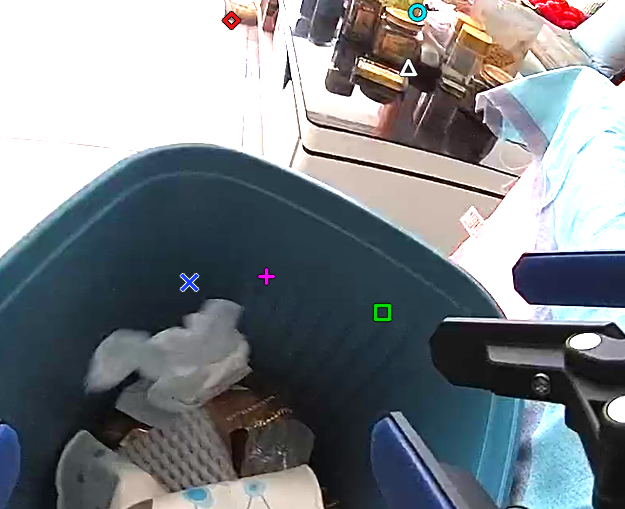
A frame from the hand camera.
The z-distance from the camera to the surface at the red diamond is 74.0 in.
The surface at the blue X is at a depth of 9.3 in.
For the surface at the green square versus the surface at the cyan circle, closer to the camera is the surface at the green square.
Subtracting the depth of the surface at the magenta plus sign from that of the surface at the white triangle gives 28.7 in.
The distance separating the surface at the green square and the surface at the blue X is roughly 3.7 in.
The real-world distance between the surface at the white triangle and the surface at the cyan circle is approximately 5.9 in.
